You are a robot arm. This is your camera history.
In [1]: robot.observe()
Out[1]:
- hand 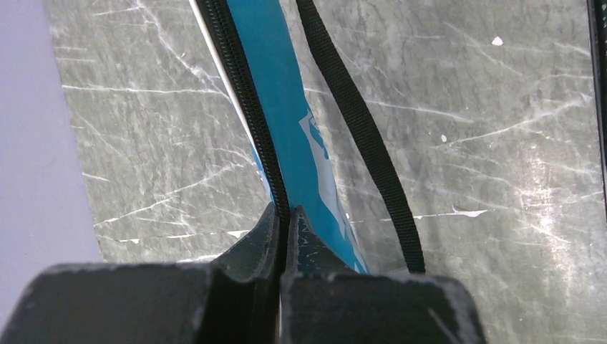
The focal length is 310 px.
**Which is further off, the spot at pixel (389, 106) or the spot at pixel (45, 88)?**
the spot at pixel (45, 88)

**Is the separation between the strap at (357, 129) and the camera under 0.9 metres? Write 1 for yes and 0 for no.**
1

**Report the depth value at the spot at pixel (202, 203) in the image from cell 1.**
0.452 metres

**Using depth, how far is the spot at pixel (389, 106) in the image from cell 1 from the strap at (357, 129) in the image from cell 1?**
0.045 metres

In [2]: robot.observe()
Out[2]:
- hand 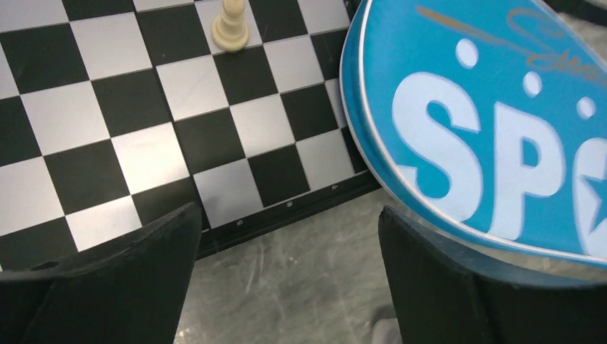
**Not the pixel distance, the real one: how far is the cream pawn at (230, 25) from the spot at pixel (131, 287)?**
0.152 metres

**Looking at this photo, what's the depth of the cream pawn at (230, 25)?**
0.181 metres

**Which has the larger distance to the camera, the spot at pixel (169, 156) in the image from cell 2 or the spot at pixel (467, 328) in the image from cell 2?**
the spot at pixel (169, 156) in the image from cell 2

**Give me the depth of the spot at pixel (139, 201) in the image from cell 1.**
0.492 metres

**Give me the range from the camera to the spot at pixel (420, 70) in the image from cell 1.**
0.333 metres

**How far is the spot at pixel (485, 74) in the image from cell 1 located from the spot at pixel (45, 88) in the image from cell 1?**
0.630 metres

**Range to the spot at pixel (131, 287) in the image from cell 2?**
0.088 metres

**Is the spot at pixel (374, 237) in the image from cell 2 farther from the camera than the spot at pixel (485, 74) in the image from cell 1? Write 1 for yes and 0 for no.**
0

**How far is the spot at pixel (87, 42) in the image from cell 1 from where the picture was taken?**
0.485 metres

